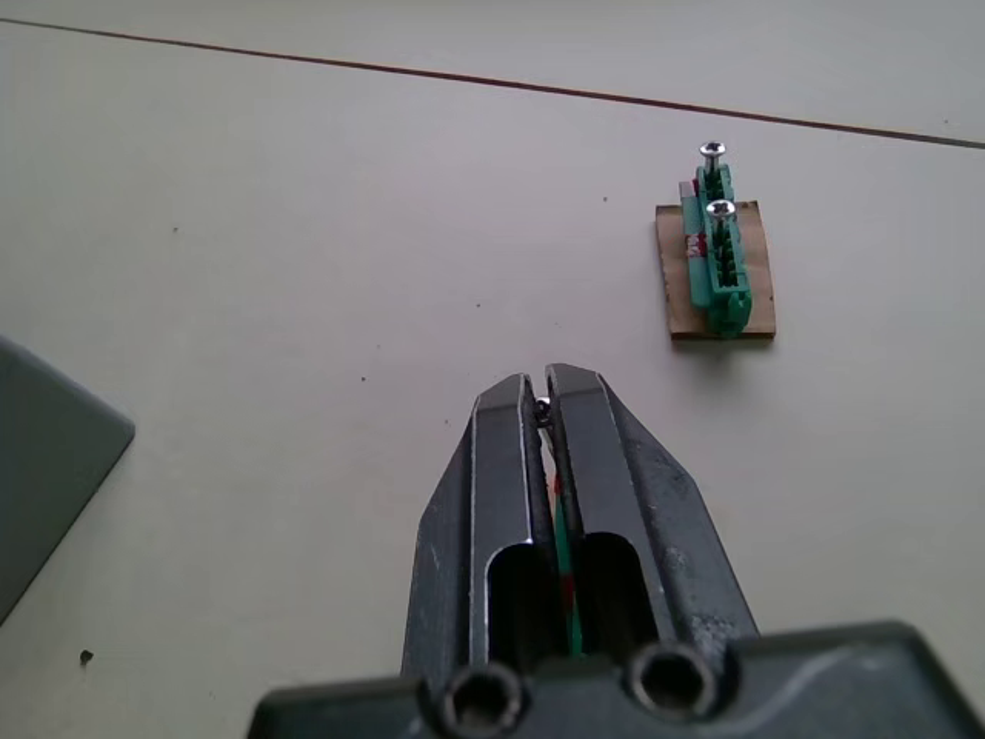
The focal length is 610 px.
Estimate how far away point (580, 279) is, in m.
0.169
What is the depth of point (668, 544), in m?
0.063
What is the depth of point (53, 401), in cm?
15.0
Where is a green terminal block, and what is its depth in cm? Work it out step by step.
Location: (716, 254)
Opposite edges: (686, 245), (741, 236)
Size in the image = √((741 - 686)² + (245 - 236)²) = 56 px
Real size ≈ 1.3 cm
Distance from the camera = focal length · real size / size in the image = 610 · 1.3 / 56 = 14.2 cm
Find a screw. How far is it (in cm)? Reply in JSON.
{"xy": [713, 150], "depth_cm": 15.0}
